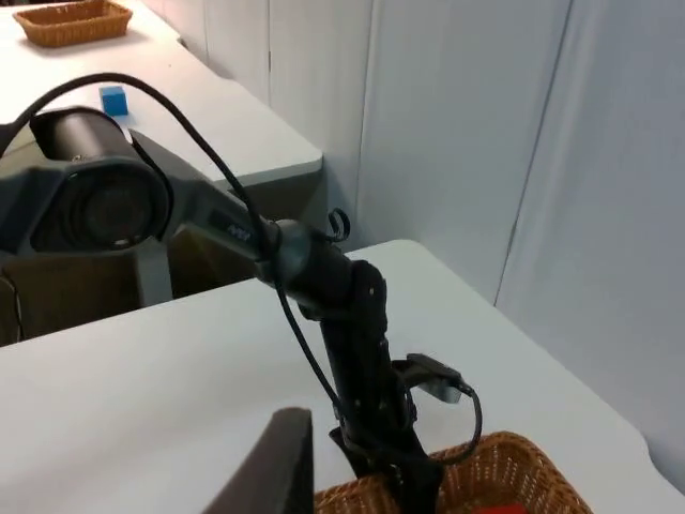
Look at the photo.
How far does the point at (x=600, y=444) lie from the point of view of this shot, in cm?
78.9
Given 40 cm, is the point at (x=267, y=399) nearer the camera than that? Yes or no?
no
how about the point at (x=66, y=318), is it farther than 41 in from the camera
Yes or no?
yes
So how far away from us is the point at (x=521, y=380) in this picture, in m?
0.869
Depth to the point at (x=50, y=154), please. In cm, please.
39.5
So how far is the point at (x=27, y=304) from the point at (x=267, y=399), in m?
1.615
